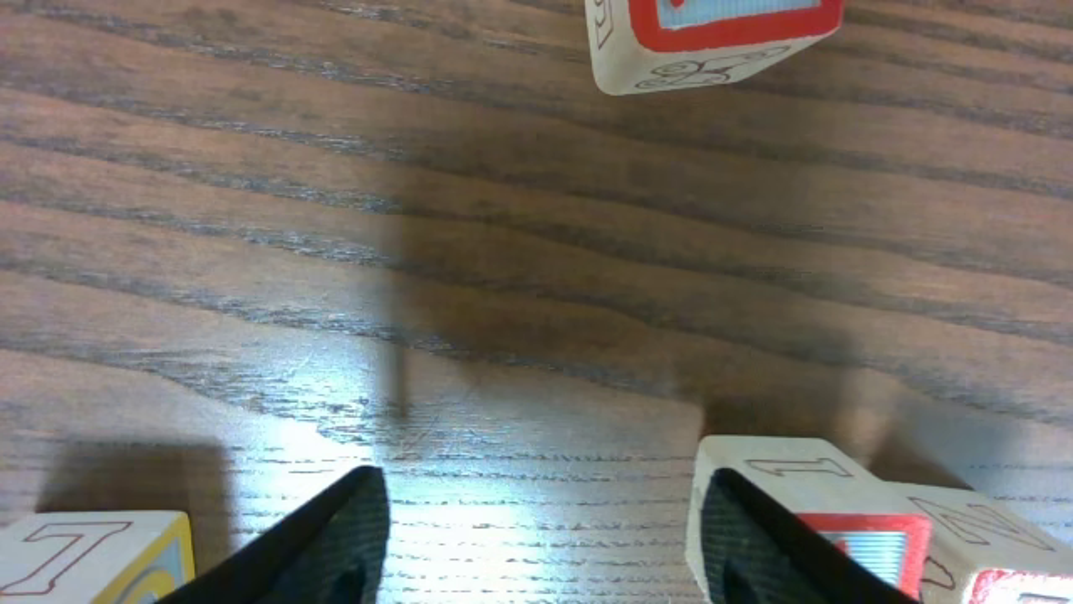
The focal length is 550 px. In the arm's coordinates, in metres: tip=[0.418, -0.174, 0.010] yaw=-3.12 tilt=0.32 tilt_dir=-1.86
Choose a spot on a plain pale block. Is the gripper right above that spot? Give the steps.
Plain pale block: at (844, 502)
Where the gripper would land: (527, 451)
Error right in the picture ≈ 0.052 m
Error up in the picture ≈ 0.000 m
Picture right, in the arm's axes = (cos(yaw), sin(yaw)) = (cos(-3.12), sin(-3.12)) = (-1.000, -0.022)
Picture up, in the arm's axes = (-sin(yaw), cos(yaw)) = (0.022, -1.000)
Move = error right × picture right + error up × picture up = 0.052 × (-1.000, -0.022) + 0.000 × (0.022, -1.000) = (-0.052, -0.001) m
Goal = tip + move = (0.418, -0.174) + (-0.052, -0.001) = (0.366, -0.175) m
Distance to move = √((-0.052)² + (-0.001)²) = 0.052 m
Lined up (within 0.02 m)? 0.052 ≥ 0.02, so no
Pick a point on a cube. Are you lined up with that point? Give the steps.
Cube: at (79, 556)
Where the gripper would land: (527, 451)
Error right in the picture ≈ -0.079 m
Error up in the picture ≈ -0.011 m
Picture right, in the arm's axes = (cos(yaw), sin(yaw)) = (cos(-3.12), sin(-3.12)) = (-1.000, -0.022)
Picture up, in the arm's axes = (-sin(yaw), cos(yaw)) = (0.022, -1.000)
Move = error right × picture right + error up × picture up = -0.079 × (-1.000, -0.022) + (-0.011) × (0.022, -1.000) = (0.079, 0.013) m
Goal = tip + move = (0.418, -0.174) + (0.079, 0.013) = (0.497, -0.161) m
Distance to move = √(0.079² + 0.013²) = 0.080 m
Lined up (within 0.02 m)? 0.080 ≥ 0.02, so no
